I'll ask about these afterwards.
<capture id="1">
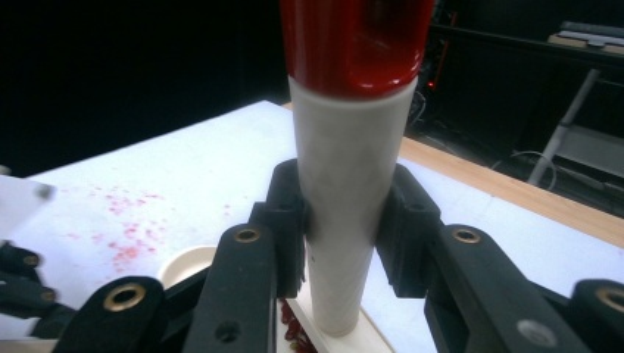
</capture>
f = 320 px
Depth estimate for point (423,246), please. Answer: In camera coordinates, point (423,246) has a depth of 7.7 cm.
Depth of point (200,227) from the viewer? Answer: The estimated depth of point (200,227) from the camera is 30.5 cm.
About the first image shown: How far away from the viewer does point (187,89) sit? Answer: The camera is separated from point (187,89) by 116.9 cm.
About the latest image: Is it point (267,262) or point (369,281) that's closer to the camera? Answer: Between point (267,262) and point (369,281), the one more in the foreground is point (267,262).
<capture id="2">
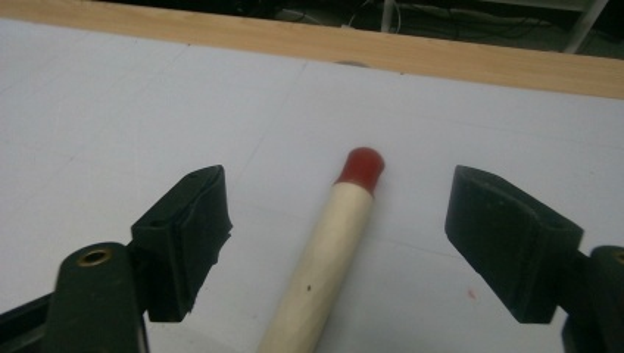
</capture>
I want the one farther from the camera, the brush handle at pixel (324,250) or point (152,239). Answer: Looking at the brush handle at pixel (324,250) and point (152,239), the one further back is the brush handle at pixel (324,250).
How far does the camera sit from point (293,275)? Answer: The camera sees point (293,275) at a depth of 13.8 cm.
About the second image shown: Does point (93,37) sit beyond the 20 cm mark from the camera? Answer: Yep.
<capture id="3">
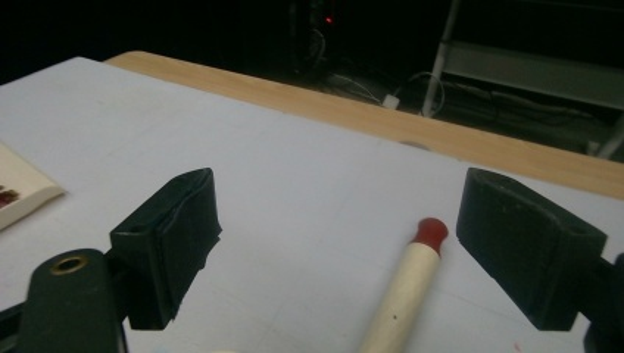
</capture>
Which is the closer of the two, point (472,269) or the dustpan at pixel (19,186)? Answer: Measured from the camera, the closer of point (472,269) and the dustpan at pixel (19,186) is point (472,269).
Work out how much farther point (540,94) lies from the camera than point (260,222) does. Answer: From the camera, point (540,94) is more distant than point (260,222) by 137.5 cm.
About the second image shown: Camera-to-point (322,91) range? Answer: Looking through the camera, point (322,91) is about 24.9 cm away.
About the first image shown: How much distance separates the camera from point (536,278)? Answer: Measured from the camera, point (536,278) is 27.7 cm away.
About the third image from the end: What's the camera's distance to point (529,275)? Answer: The range from the camera to point (529,275) is 28.0 cm.
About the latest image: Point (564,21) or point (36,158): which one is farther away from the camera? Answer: Comparing point (564,21) with point (36,158), the object at greater depth is point (564,21).
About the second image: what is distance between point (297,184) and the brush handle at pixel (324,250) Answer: The straight-line distance between point (297,184) and the brush handle at pixel (324,250) is 6.1 cm.
